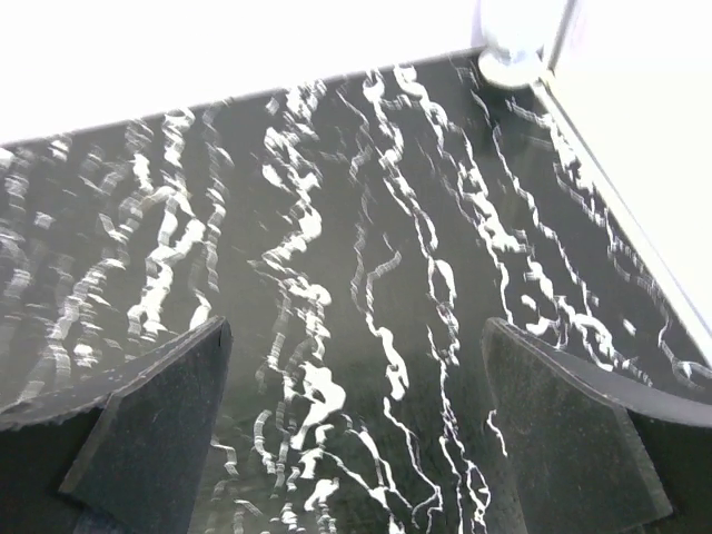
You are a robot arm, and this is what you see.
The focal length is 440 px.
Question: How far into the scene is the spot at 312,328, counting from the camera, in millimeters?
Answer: Close to 330 mm.

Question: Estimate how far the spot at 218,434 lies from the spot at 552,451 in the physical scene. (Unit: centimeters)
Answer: roughly 25.2 cm

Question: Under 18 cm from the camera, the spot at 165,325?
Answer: No

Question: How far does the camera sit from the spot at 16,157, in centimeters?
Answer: Roughly 47.2 cm from the viewpoint.

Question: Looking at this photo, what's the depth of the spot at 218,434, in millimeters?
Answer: It's 294 mm away.

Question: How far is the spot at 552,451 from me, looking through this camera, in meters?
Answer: That's 0.097 m.

